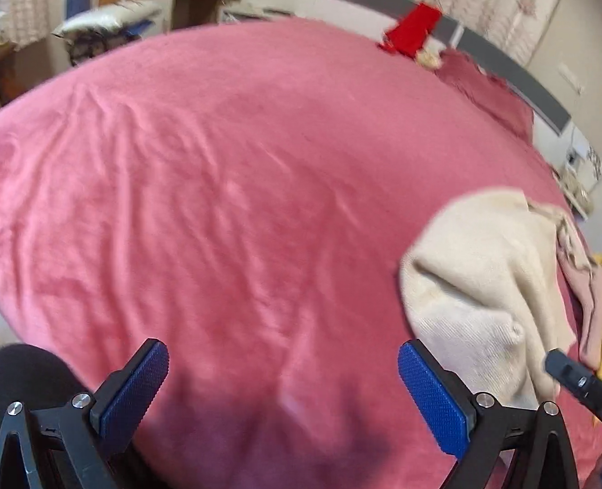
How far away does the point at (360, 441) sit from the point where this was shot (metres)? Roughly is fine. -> Estimated at 0.15 metres.
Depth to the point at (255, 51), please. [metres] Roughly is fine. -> Around 0.52 metres.
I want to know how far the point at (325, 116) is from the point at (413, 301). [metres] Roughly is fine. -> Around 0.29 metres.
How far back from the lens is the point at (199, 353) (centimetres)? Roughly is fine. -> Around 16 centimetres.
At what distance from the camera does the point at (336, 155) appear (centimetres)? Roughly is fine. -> I'd estimate 32 centimetres.
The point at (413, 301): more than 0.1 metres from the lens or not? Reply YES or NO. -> YES.
